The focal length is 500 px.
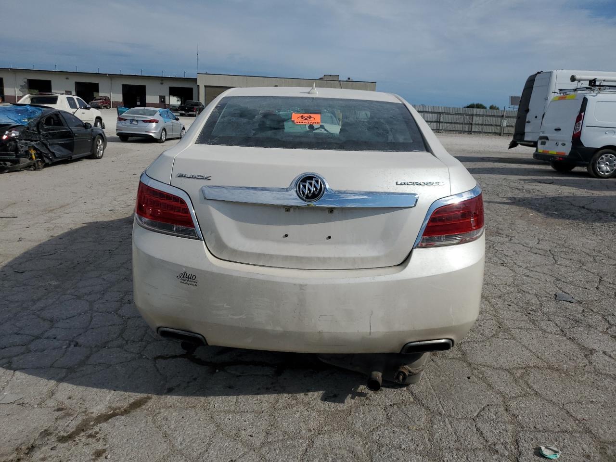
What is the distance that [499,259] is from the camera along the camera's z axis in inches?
218

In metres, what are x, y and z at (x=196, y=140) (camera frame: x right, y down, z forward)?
(-0.64, -0.52, 2.88)

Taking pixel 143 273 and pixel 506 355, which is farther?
pixel 506 355

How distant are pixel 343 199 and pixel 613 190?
10.5 metres

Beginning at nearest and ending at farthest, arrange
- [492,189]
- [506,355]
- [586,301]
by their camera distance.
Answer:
[506,355] → [586,301] → [492,189]

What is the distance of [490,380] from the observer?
9.86 ft

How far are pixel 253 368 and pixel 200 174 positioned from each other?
1.33 m

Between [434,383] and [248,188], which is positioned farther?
[434,383]

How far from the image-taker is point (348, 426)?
2539 millimetres

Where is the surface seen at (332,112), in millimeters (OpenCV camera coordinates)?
(160, -762, 3225)

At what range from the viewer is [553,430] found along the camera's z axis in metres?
2.52

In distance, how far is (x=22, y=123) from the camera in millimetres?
10992

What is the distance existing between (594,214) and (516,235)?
231 centimetres

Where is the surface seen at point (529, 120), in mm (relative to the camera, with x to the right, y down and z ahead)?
(7352, -3664, 16594)

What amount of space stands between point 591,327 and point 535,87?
49.0 ft

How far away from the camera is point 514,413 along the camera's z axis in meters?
2.67

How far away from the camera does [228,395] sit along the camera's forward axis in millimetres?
2803

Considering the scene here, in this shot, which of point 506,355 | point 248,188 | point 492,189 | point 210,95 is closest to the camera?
point 248,188

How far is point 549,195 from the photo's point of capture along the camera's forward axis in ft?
32.2

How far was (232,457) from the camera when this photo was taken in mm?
2285

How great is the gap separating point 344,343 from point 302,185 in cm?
78

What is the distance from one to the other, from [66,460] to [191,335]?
755 mm
